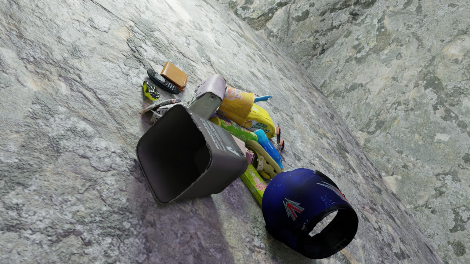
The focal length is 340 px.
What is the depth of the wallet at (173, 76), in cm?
129.4
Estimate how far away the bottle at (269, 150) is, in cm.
137.6
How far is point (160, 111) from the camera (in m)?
1.01
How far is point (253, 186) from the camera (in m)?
1.15
